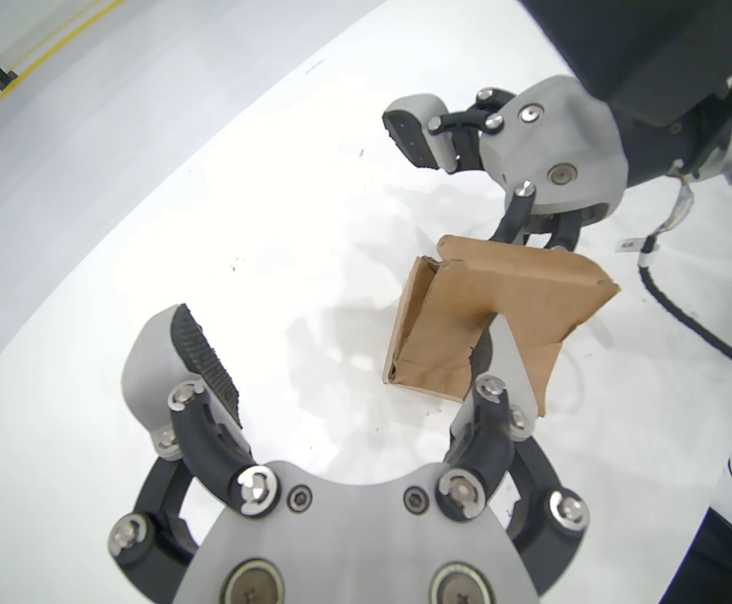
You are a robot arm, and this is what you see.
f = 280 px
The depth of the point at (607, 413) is 21.4 cm.
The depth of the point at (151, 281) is 25.2 cm.
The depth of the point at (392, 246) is 25.7 cm.
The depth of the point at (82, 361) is 23.3 cm.
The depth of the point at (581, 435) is 21.1 cm.
